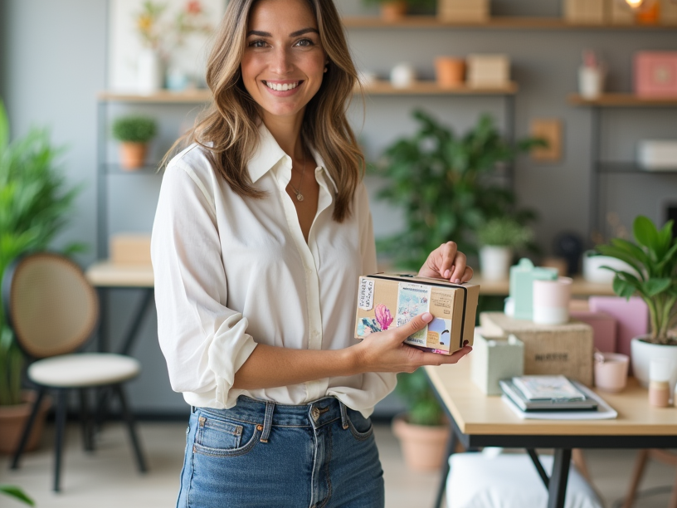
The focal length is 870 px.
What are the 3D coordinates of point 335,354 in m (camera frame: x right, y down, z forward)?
(0.00, 0.16, 1.43)

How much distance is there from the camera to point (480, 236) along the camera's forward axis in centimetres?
424

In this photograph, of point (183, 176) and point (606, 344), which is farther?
point (606, 344)

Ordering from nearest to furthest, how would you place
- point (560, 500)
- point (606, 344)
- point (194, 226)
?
point (194, 226) → point (560, 500) → point (606, 344)

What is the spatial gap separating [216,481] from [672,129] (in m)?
4.06

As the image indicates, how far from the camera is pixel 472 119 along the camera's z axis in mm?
4812

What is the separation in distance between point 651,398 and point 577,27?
300cm

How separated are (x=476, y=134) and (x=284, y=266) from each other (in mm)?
2866

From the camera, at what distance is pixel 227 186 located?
59.1 inches

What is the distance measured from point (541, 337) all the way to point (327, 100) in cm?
99

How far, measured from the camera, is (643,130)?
4.80 meters

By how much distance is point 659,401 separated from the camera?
7.11 ft

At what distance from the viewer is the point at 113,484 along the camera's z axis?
3903 mm

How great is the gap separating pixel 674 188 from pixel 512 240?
1240 mm

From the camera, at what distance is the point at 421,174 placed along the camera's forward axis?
4.18 meters

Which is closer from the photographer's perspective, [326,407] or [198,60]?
[326,407]

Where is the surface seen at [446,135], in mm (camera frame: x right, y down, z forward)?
(527, -575, 4213)

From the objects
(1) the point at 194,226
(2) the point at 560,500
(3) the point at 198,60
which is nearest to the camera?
(1) the point at 194,226

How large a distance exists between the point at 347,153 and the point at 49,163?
3.14 m

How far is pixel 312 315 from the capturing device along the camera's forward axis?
1.52m

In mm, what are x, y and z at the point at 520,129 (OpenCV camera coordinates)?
(1007, -686, 4793)

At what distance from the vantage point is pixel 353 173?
1720mm

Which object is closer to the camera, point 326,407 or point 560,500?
point 326,407
